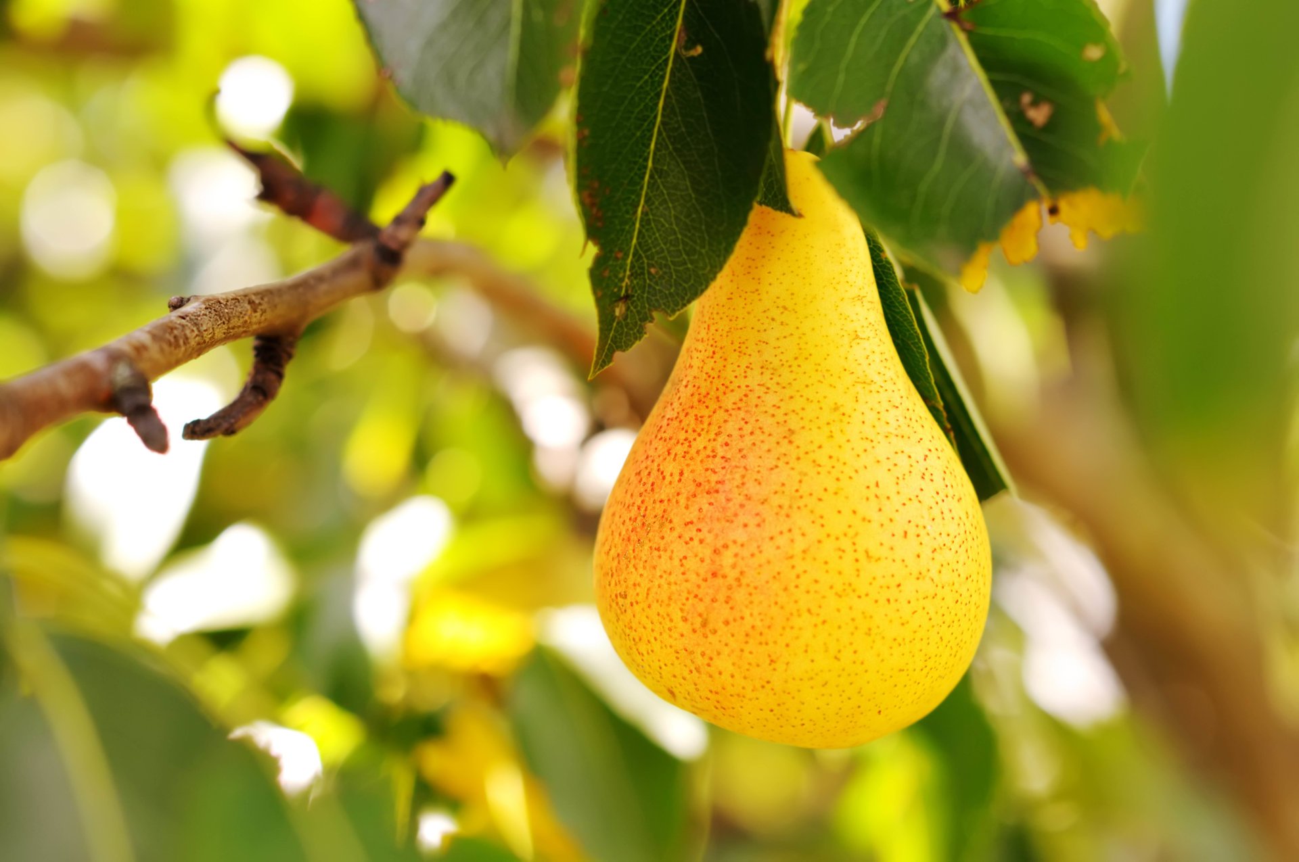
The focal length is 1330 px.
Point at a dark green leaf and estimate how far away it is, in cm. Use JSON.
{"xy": [961, 408], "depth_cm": 24.0}
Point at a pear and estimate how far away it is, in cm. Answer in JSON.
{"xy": [793, 505], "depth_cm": 20.6}
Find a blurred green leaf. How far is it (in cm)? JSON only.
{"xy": [906, 334], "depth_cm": 23.7}
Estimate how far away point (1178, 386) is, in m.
0.13
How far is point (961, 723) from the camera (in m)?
0.35
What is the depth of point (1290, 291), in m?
0.13
